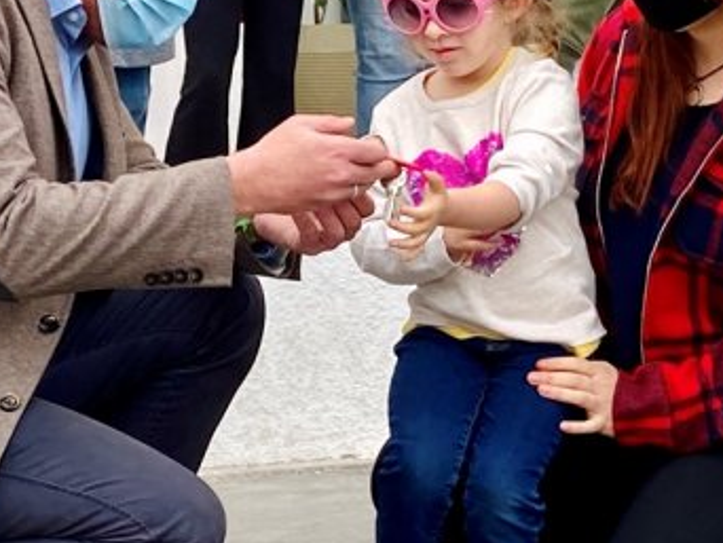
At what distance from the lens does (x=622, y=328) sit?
12.4ft

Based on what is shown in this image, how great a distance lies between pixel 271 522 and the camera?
500cm

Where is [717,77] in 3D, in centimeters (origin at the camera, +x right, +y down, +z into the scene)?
(54, -29, 372)

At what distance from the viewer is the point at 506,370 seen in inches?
145

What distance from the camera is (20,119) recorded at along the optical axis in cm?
322

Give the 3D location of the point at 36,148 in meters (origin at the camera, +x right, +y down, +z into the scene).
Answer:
(-0.43, -0.16, 3.29)

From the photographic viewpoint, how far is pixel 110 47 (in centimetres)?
346

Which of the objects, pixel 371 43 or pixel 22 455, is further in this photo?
pixel 371 43

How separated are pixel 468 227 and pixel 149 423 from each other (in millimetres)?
559

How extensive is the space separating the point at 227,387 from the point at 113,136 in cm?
43

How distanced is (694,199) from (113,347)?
0.89m

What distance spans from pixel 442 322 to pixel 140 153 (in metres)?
0.52

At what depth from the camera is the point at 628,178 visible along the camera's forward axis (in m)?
3.73

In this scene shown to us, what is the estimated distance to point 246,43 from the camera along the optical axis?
19.1 ft

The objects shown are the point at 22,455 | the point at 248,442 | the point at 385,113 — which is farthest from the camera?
the point at 248,442

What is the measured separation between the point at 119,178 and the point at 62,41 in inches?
10.6

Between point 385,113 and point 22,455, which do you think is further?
point 385,113

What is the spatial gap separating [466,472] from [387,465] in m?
0.12

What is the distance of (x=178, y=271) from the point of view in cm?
321

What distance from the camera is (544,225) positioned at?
3718 mm

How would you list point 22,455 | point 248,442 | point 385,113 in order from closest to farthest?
point 22,455, point 385,113, point 248,442

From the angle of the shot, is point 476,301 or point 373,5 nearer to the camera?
point 476,301

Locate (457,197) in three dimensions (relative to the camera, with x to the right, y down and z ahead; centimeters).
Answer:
(14, -10, 348)
